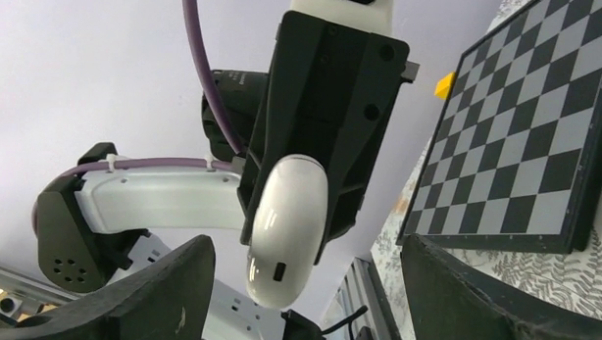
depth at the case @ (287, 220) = 5.6in
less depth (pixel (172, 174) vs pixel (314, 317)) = pixel (172, 174)
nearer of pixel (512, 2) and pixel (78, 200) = pixel (78, 200)
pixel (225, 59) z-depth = 28.1in
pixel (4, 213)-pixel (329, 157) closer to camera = pixel (329, 157)
